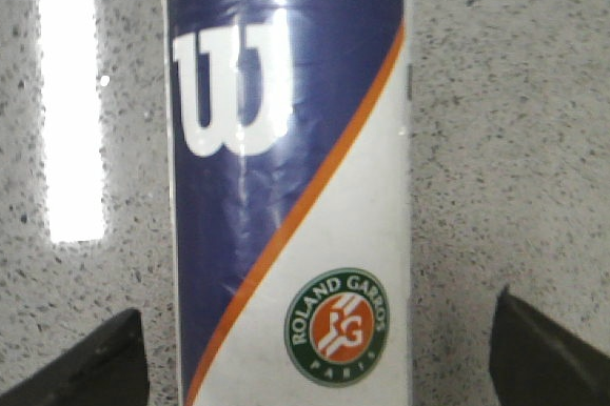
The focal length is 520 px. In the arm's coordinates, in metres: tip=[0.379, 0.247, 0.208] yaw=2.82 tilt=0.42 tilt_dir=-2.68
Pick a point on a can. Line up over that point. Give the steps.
Can: pixel (288, 48)
Where the gripper would land: (308, 326)
Gap right in the image ≈ -0.004 m
Gap up in the image ≈ 0.067 m
Image right, in the arm's axes = (cos(yaw), sin(yaw)) = (cos(2.82), sin(2.82)) = (-0.949, 0.316)
Image up, in the arm's axes = (-sin(yaw), cos(yaw)) = (-0.316, -0.949)
Move = gap right · image right + gap up · image up = -0.004 · (-0.949, 0.316) + 0.067 · (-0.316, -0.949) = (-0.017, -0.065) m
Target = tip + move = (0.379, 0.247) + (-0.017, -0.065) = (0.362, 0.182) m
Distance to move = √((-0.017)² + (-0.065)²) = 0.067 m
Lined up before the move (within 0.02 m)? 0.067 ≥ 0.02, so no
